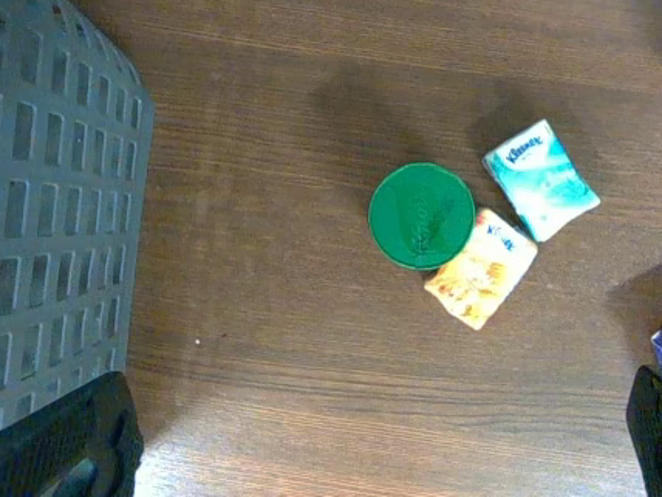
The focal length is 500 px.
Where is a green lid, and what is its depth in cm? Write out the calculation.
Pixel: (423, 211)
Edge pixels: (384, 253), (458, 178)
Apparent size = sqrt((458 - 384)^2 + (253 - 178)^2) = 105 px
True size ≈ 6.5 cm
Distance from the camera = focal length * true size / apparent size = 500 * 6.5 / 105 = 31.0 cm
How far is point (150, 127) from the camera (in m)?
0.396
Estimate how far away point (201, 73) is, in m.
0.401
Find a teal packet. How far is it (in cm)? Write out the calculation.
Pixel: (529, 166)
Edge pixels: (512, 139), (568, 221)
Apparent size = sqrt((568 - 512)^2 + (221 - 139)^2) = 99 px
True size ≈ 7.1 cm
Distance from the camera = focal length * true size / apparent size = 500 * 7.1 / 99 = 35.9 cm
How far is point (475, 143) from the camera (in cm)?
39.3
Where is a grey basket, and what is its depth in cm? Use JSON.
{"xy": [20, 109], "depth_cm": 24.0}
